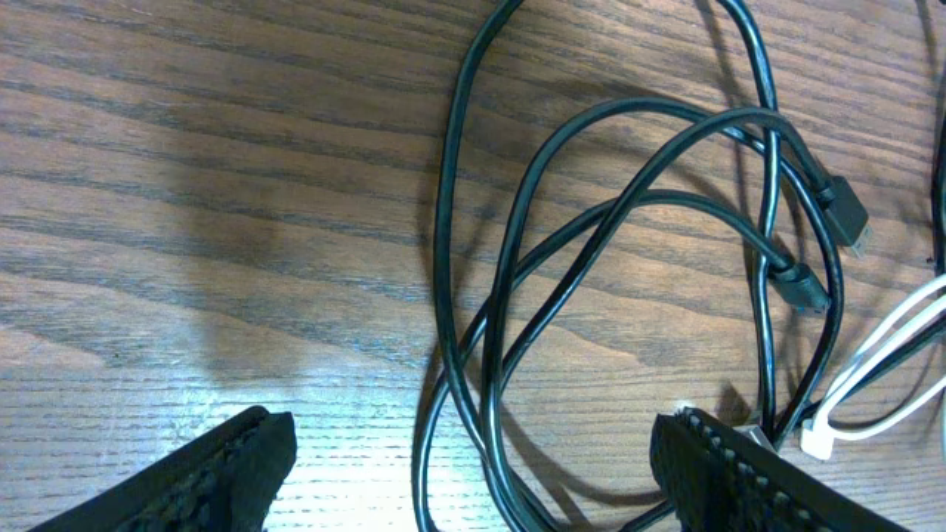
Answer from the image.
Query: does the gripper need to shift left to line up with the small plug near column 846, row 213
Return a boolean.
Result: False
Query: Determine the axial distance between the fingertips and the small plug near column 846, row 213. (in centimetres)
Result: 9.6
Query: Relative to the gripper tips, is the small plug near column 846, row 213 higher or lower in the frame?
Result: Higher
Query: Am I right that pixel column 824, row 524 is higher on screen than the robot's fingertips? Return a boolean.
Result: False
